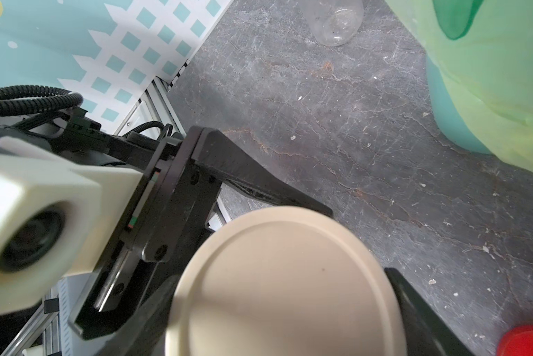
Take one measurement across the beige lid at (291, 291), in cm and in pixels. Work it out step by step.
True size ~ 7.6 cm
Edges: (175, 291), (393, 291)
Size in the image = 393 - 175 = 218 px
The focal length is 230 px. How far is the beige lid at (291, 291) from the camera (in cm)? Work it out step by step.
Depth = focal length * true size / size in the image = 230 * 7.6 / 218 = 8.0 cm
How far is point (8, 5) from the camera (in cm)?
39.5
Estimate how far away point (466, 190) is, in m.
0.231
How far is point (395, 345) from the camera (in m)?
0.074
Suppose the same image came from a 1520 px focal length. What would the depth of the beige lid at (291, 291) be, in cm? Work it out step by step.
Depth = focal length * true size / size in the image = 1520 * 7.6 / 218 = 53.0 cm
